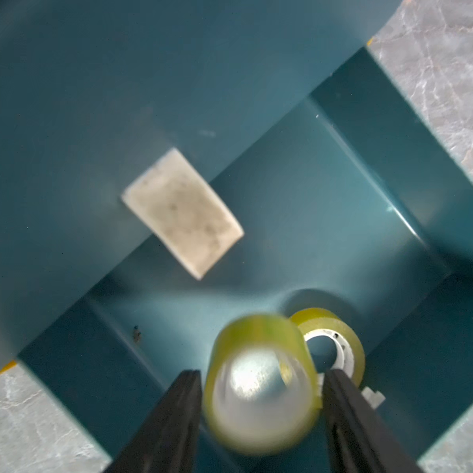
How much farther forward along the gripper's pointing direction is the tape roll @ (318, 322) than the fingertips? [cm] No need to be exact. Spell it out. five centimetres
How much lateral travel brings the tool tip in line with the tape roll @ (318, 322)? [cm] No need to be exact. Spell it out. three centimetres right
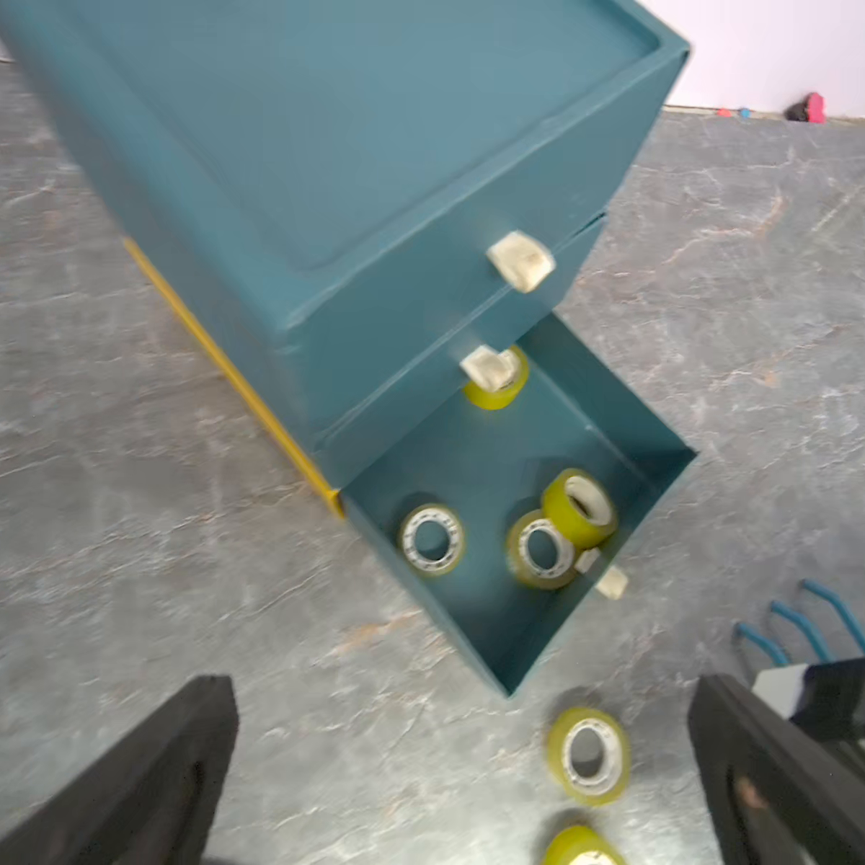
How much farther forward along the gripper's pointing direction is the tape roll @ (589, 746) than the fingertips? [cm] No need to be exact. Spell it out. twelve centimetres
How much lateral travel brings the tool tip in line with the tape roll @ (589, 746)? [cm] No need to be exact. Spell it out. eight centimetres right
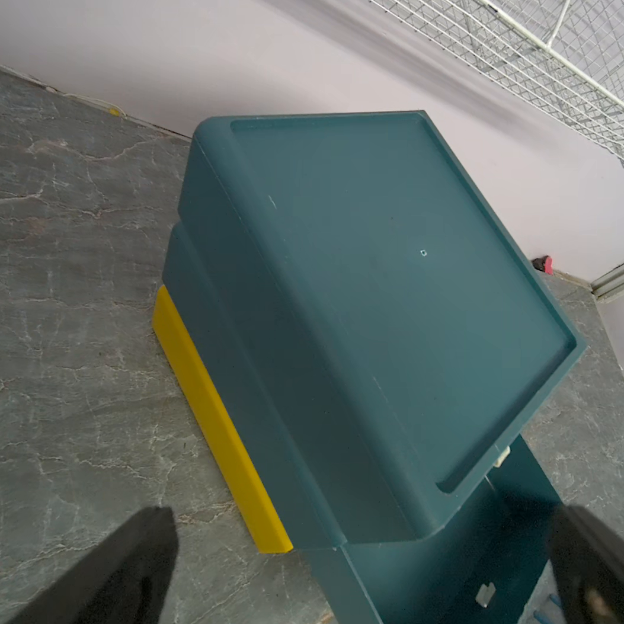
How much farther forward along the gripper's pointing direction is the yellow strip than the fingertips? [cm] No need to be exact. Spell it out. seventeen centimetres
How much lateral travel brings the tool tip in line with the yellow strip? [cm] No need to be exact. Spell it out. ten centimetres left
